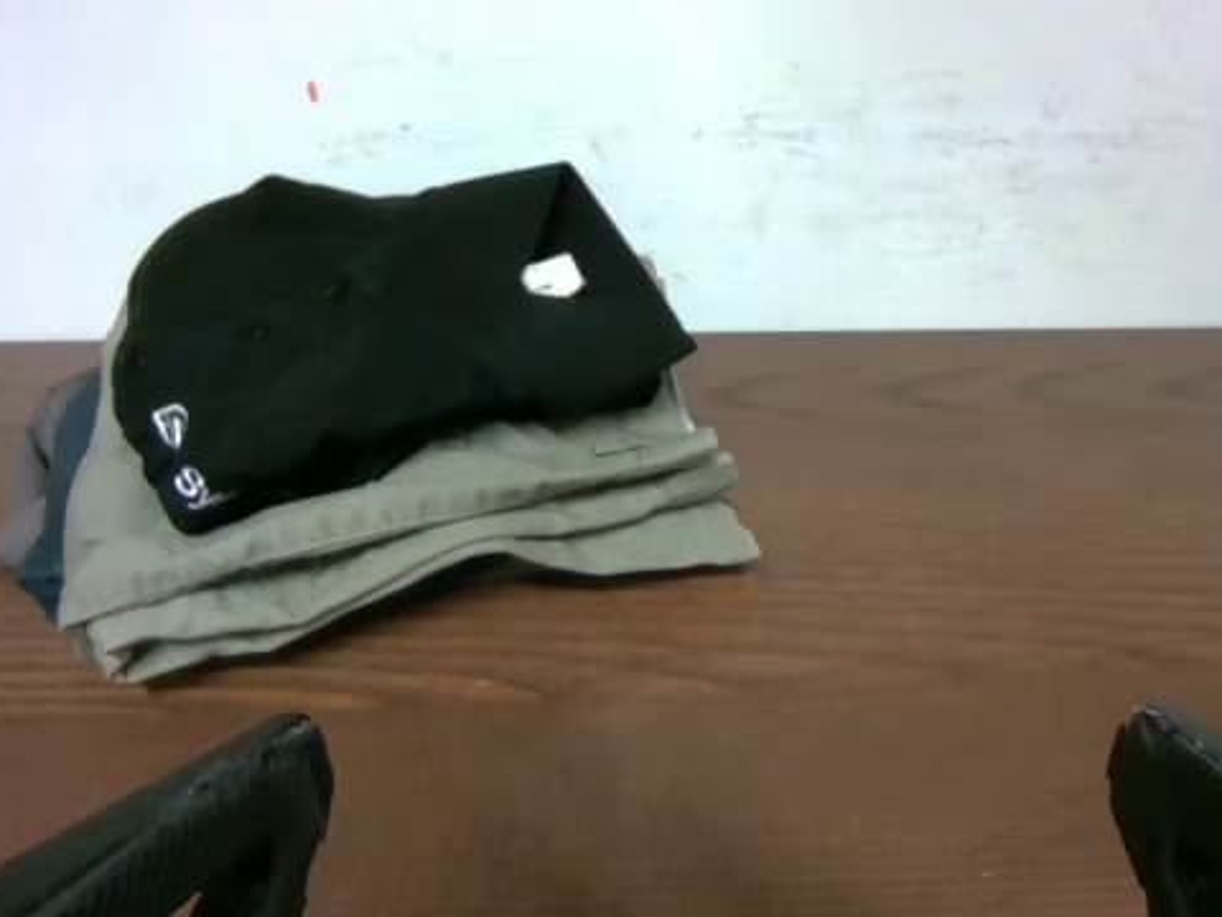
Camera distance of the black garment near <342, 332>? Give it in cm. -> 33.3 centimeters
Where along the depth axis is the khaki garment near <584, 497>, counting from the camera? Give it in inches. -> 14.0 inches
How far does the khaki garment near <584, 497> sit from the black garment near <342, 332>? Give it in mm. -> 118 millimeters
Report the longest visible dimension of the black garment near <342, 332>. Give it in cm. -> 22.7 centimeters
